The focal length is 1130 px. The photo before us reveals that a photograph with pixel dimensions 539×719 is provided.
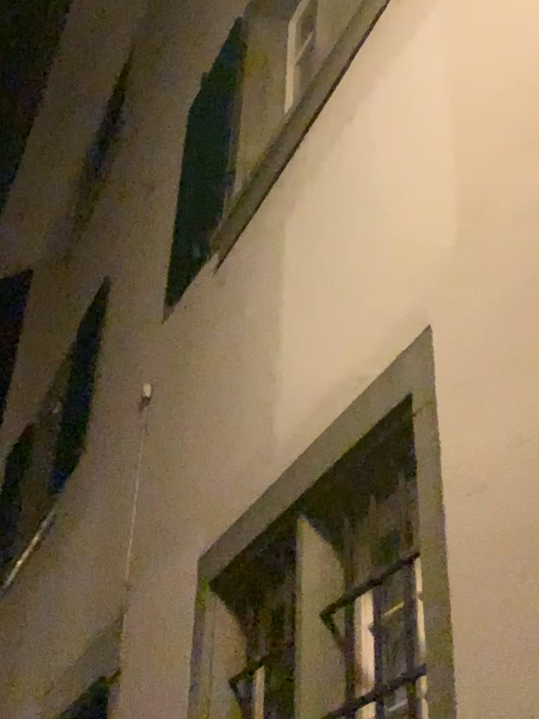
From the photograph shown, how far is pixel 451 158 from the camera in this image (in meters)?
2.98

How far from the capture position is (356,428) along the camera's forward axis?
3.20 m

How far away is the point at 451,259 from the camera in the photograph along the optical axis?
2.85 meters

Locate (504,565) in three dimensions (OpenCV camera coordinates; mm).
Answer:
(467, 409, 2326)

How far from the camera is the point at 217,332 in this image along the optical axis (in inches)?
189

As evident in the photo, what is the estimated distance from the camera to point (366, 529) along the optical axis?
3177 millimetres

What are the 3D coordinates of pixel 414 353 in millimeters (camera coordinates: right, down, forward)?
(374, -15, 2958)

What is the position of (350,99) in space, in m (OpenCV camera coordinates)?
(0.28, -0.89, 3.85)

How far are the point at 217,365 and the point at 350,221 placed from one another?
1302mm

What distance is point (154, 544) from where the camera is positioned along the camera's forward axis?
194 inches

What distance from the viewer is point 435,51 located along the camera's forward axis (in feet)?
10.6

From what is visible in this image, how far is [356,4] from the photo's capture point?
401cm

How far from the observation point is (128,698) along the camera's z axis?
184 inches
